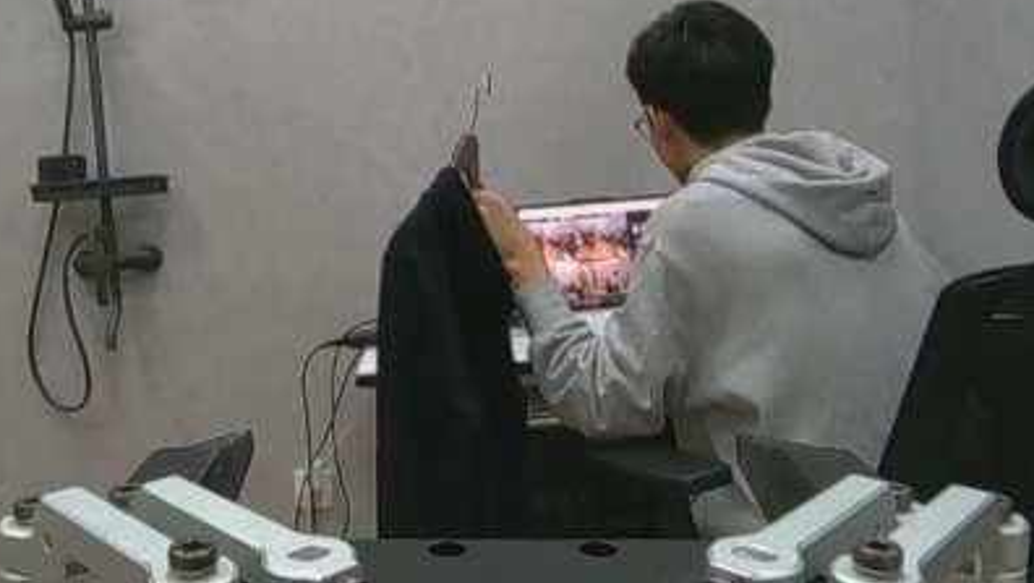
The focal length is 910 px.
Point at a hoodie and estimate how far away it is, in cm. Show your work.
Position in the image: (782, 294)
Endpoints: (611, 438), (907, 228)
Apparent size = √((907 - 611)² + (438 - 228)²) = 363 px
Real size ≈ 46.6 cm
Distance from the camera = focal length · real size / apparent size = 910 · 46.6 / 363 = 116.8 cm
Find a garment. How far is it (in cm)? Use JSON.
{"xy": [450, 393], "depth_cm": 108.5}
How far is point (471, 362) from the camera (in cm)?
114.4
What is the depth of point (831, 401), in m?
1.075
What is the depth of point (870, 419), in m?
1.083
